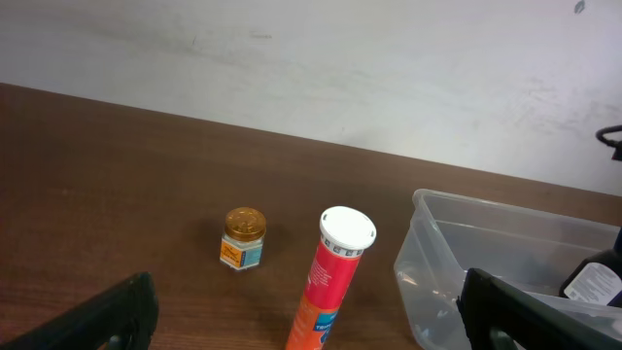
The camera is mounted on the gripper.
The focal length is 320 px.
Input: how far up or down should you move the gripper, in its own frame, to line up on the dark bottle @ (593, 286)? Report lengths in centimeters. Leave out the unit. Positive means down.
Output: 19
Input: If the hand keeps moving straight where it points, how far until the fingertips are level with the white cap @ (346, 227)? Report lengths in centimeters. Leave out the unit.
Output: 8
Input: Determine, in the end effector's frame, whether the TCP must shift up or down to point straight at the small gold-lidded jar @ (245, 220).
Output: down
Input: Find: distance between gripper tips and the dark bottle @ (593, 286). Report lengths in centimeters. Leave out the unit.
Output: 40
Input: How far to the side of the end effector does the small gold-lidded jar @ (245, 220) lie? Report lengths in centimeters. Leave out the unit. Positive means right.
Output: -6
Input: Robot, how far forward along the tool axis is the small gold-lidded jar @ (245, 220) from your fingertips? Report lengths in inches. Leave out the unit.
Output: 7
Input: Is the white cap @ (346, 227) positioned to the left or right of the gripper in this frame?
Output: right
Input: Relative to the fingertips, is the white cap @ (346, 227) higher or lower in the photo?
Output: higher
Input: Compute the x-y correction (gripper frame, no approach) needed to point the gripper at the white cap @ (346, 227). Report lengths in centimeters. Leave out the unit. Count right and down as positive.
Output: 2, 3
